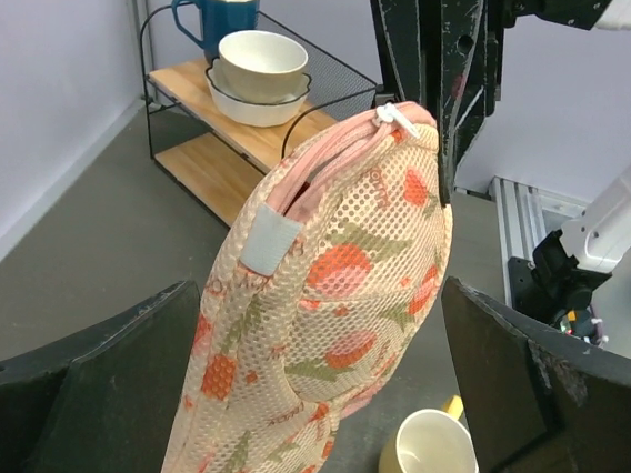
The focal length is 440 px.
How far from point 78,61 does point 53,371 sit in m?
0.74

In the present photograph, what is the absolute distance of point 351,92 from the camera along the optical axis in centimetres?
58.2

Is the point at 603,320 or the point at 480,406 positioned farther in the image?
the point at 603,320

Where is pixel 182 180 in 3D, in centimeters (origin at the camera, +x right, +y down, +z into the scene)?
(-21.8, -9.2, 71.1)

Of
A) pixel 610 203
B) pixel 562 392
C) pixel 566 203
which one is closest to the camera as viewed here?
pixel 562 392

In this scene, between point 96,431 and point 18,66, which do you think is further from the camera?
point 18,66

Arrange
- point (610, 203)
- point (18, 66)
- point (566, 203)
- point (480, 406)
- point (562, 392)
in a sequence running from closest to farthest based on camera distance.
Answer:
point (562, 392), point (480, 406), point (610, 203), point (18, 66), point (566, 203)

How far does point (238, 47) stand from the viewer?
56.4 centimetres

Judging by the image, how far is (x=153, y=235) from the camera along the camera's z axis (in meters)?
0.65

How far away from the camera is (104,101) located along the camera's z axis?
0.77 metres

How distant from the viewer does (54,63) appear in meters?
0.63

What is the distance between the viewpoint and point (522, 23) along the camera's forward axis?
0.68m

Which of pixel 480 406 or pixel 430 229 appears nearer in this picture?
pixel 480 406

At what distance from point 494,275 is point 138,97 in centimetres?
75.4

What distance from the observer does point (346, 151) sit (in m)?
0.16

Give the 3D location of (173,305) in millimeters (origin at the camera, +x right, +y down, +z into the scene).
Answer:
(-41, 20, 126)

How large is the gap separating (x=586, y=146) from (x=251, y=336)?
2.785 ft

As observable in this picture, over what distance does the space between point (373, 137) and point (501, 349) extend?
0.313ft

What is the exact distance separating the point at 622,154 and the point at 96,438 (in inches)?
37.71

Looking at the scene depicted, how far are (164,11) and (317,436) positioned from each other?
799 mm

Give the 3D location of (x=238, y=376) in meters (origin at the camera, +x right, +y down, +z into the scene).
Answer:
(-0.031, 0.057, 0.175)

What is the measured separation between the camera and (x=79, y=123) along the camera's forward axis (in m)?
0.72

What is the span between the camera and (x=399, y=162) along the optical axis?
18.2 cm
